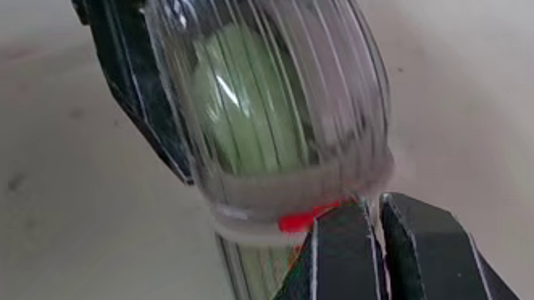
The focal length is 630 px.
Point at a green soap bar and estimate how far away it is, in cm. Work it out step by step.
Pixel: (242, 91)
Opposite edges: (222, 30), (267, 173)
Apparent span = √((267 − 222)² + (173 − 30)²) = 150 px
Physical span ≈ 3.2 cm
Depth = focal length × physical span / apparent span = 630 × 3.2 / 150 = 13.4 cm
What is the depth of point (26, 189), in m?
0.24
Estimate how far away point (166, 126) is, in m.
0.16
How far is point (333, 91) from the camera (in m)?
0.14
